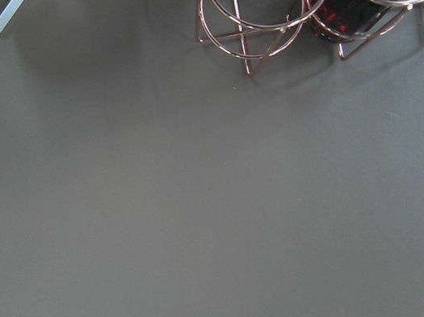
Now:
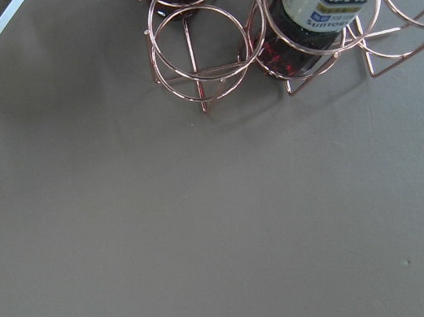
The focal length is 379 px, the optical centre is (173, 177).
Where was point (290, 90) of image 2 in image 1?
[342, 54]
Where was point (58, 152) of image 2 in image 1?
[91, 112]
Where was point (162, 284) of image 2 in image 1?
[195, 255]
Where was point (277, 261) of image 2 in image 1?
[319, 236]
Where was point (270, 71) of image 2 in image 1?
[326, 28]
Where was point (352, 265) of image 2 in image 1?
[400, 245]
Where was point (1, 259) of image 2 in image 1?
[29, 221]
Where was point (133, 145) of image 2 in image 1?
[170, 107]
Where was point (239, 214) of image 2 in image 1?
[281, 185]
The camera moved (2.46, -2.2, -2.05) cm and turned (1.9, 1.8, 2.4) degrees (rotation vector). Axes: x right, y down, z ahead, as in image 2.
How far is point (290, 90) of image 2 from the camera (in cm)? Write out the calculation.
In image 1: (342, 54)
Lens distortion: small
With the camera's turn undone = (342, 54) rotated by (-1.9, -1.8, -2.4) degrees = (321, 63)
Shift in x = 321 − 290 = 31 px
Pixels from centre = 321 − 173 = 148 px
Depth = (focal length × move right − pixels from centre × move ahead) ÷ shift = (379 × 2.46 − 148 × (-2.05)) ÷ 31 = (932.34 − (-303.4)) ÷ 31 = 1235.74 ÷ 31 = 39.9 cm
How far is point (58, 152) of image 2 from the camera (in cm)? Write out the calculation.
In image 1: (91, 112)
Lens distortion: small
With the camera's turn undone = (91, 112) rotated by (-1.9, -1.8, -2.4) degrees = (76, 128)
Shift in y = 128 − 152 = -24 px
Pixels from centre = 128 − 177 = -49 px
Depth = (focal length × move down − pixels from centre × move ahead) ÷ shift = (379 × (-2.2) − (-49) × (-2.05)) ÷ (-24) = (-833.8 − 100.45) ÷ (-24) = -934.25 ÷ (-24) = 38.9 cm
